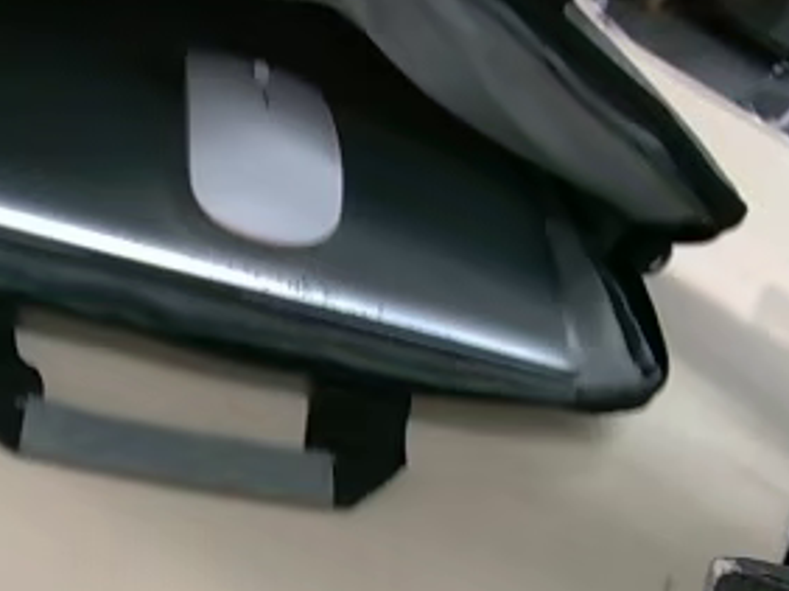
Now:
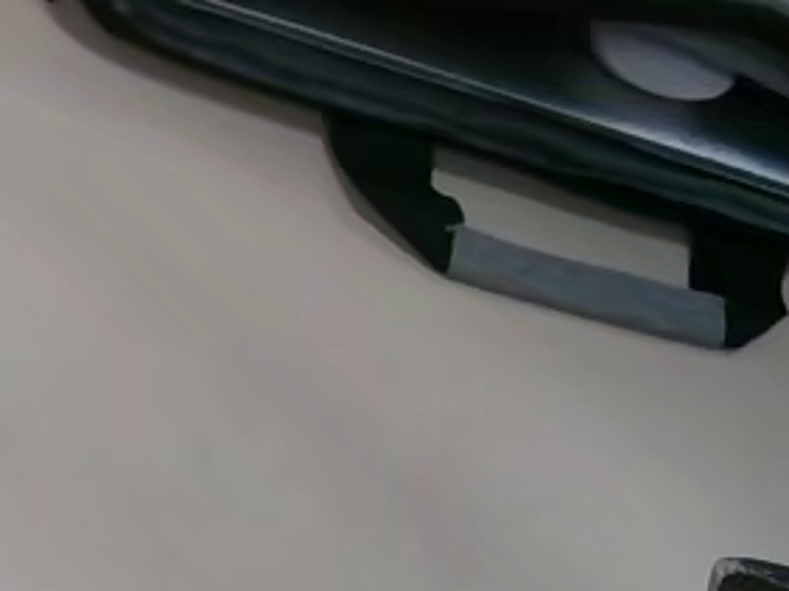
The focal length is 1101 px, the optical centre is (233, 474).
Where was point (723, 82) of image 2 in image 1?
[330, 214]
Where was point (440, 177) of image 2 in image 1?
[26, 341]
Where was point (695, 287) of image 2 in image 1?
[309, 443]
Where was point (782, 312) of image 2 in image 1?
[400, 462]
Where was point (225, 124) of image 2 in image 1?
out of view
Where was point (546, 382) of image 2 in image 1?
[128, 569]
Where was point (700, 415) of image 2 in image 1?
[302, 589]
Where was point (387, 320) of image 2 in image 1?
out of view
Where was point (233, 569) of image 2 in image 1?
out of view
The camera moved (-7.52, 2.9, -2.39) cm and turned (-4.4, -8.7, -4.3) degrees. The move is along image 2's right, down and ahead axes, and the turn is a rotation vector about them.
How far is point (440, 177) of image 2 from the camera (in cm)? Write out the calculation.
In image 1: (26, 341)
Lens distortion: small
With the camera's turn undone = (26, 341) rotated by (4.4, 8.7, 4.3) degrees = (208, 248)
Parallax in x = 208 - 440 = -232 px
Pixels from centre = 208 - 233 = -25 px
Depth = (focal length * move right - pixels from centre * move ahead) / parallax = (1101 * (-7.52) - (-25) * (-2.39)) / (-232) = (-8279.52 - 59.75) / (-232) = -8339.27 / (-232) = 35.9 cm
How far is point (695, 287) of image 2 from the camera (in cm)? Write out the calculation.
In image 1: (309, 443)
Lens distortion: small
With the camera's turn undone = (309, 443) rotated by (4.4, 8.7, 4.3) degrees = (486, 369)
Parallax in x = 486 - 695 = -209 px
Pixels from centre = 486 - 233 = 253 px
Depth = (focal length * move right - pixels from centre * move ahead) / parallax = (1101 * (-7.52) - 253 * (-2.39)) / (-209) = (-8279.52 - (-604.67)) / (-209) = -7674.85 / (-209) = 36.7 cm
